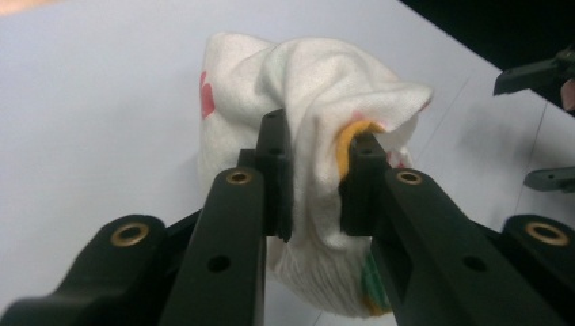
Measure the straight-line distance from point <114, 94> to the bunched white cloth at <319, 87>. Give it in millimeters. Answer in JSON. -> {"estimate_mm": 166}
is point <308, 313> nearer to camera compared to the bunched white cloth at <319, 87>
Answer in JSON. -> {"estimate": false}
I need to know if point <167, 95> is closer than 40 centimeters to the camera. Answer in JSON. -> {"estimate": true}
